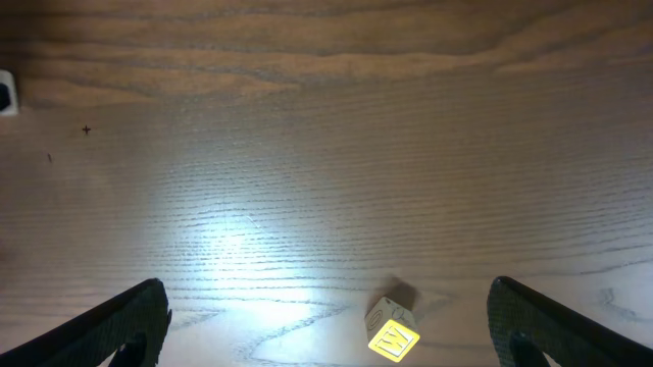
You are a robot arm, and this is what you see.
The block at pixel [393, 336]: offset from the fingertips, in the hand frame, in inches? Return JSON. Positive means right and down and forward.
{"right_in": 2.1, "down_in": 5.5, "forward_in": 4.3}
